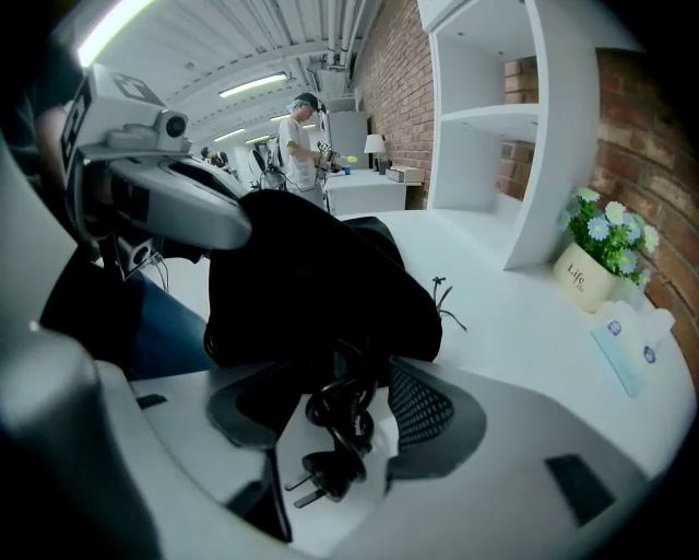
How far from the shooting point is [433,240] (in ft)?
1.01

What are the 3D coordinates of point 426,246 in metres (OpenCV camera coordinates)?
(0.149, -0.057, 0.294)

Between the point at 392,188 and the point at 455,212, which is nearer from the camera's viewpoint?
the point at 455,212

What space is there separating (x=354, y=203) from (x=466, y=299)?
3.110ft

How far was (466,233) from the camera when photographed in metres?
0.31

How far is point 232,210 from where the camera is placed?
0.239 ft

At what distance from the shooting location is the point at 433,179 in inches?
15.03

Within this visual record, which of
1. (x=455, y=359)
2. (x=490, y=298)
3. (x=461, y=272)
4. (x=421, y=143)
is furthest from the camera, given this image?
(x=421, y=143)

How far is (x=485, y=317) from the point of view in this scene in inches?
6.57

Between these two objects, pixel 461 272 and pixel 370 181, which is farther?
pixel 370 181

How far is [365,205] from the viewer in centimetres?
100.3

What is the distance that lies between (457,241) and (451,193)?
198mm

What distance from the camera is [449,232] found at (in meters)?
0.32

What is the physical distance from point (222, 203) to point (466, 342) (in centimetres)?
23.8

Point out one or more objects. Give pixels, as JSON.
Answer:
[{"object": "white flower pot", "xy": [583, 273]}]

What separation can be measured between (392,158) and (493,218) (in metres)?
1.40

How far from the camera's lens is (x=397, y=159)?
1275 mm

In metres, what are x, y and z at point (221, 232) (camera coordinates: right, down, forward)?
(-0.066, -0.023, 0.072)
